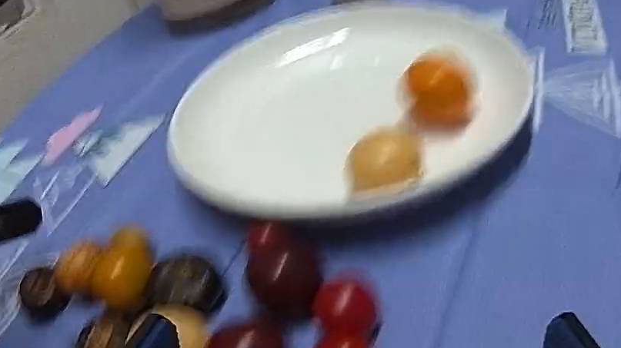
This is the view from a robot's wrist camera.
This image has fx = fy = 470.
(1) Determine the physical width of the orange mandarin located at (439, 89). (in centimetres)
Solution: 4.6 centimetres
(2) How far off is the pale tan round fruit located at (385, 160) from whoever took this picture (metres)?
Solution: 0.253 metres
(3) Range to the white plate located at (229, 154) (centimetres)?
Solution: 32.9 centimetres
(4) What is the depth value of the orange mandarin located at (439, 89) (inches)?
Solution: 11.5 inches
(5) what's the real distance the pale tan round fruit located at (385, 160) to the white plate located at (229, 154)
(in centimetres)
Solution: 13.1 centimetres
